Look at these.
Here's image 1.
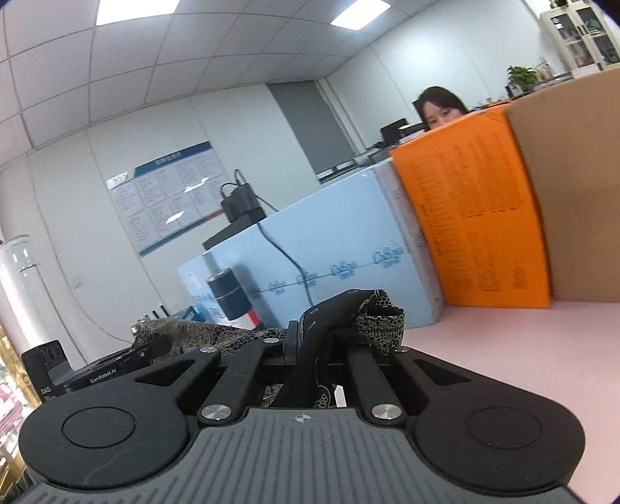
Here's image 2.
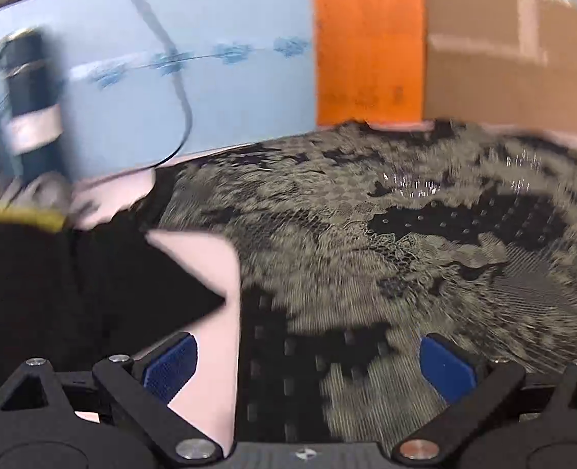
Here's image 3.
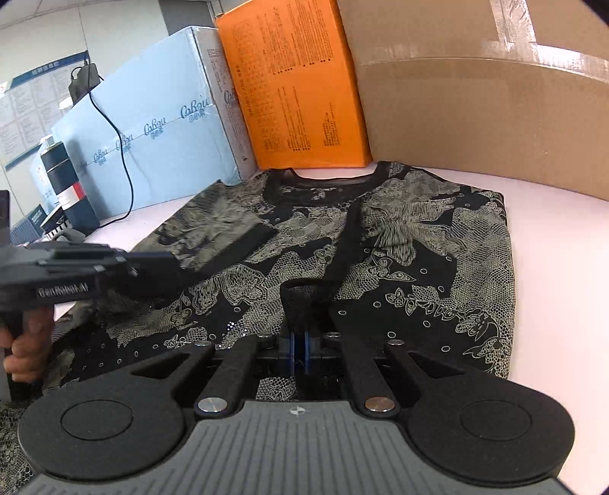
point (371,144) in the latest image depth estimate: 1 ft.
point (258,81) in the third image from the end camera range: 11 ft.
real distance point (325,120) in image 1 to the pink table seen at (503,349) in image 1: 14 ft.
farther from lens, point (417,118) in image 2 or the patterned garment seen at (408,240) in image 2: Point (417,118) in image 2.
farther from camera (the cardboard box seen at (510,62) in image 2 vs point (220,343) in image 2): The cardboard box seen at (510,62) in image 2.
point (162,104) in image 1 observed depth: 8 ft.
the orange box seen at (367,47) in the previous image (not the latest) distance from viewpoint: 2 ft.
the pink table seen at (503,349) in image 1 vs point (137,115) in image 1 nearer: The pink table seen at (503,349) in image 1.
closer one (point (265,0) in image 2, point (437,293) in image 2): Point (437,293) in image 2.
